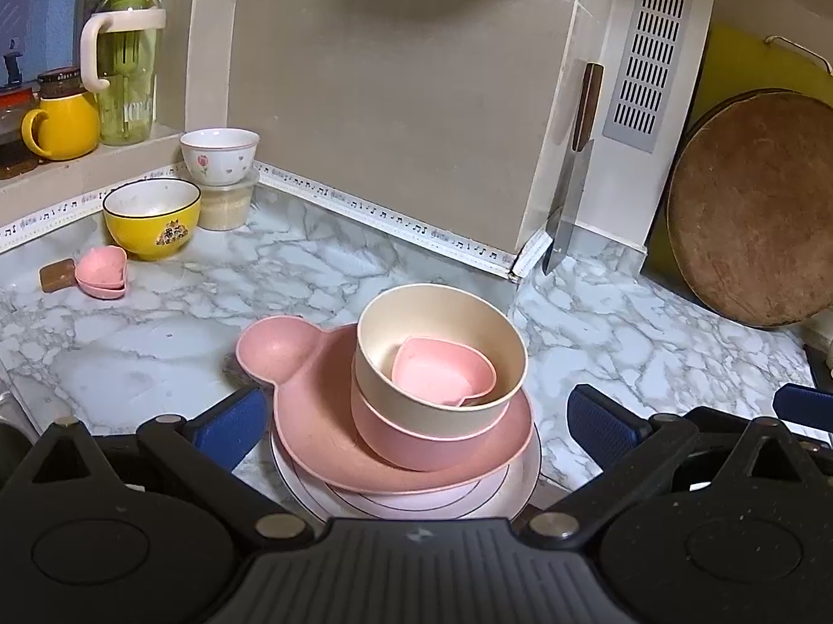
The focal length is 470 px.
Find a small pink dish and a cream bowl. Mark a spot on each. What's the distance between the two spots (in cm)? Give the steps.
Small pink dish: pixel (442, 372), depth ≈ 33.1 cm
Cream bowl: pixel (417, 310), depth ≈ 34.1 cm
Difference across the image ≈ 4.8 cm
Depth difference = 34.1 - 33.1 = 1.0 cm
Total distance = √(difference across the image² + depth difference²) = √(4.8² + 1.0²) = 4.9 cm
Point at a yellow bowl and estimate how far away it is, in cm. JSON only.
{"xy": [158, 223], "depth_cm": 47.0}
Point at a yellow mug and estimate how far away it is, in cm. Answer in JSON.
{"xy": [64, 127], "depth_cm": 43.0}
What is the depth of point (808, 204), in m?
0.502
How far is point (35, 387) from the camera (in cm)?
31.1
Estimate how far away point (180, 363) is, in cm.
38.9
